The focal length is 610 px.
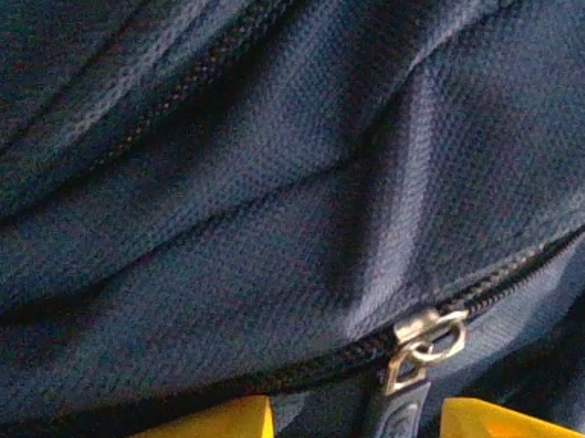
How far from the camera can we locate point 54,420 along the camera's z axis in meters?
0.08

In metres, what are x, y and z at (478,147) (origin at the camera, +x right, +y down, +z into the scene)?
(0.022, -0.009, 0.070)

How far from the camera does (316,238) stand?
72mm

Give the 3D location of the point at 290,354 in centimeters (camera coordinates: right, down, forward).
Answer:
(0.0, 1.7, 7.4)

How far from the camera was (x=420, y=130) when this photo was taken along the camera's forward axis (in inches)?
2.72

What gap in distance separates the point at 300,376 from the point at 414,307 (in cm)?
1.9

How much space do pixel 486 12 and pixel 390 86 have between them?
0.045 feet

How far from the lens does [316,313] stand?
71mm

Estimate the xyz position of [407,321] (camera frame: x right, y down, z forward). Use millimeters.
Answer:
(15, 13, 78)

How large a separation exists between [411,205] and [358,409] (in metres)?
0.04

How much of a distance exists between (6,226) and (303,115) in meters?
0.04

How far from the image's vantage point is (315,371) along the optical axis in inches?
3.24

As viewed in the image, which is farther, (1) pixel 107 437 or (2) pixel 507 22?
(1) pixel 107 437

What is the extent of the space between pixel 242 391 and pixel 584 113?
0.06 metres

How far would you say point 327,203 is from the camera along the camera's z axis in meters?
0.07

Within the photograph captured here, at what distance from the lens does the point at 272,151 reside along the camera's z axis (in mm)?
71

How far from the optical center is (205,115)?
0.237ft

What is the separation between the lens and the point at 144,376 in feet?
0.25

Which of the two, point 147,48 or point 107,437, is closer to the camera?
point 147,48
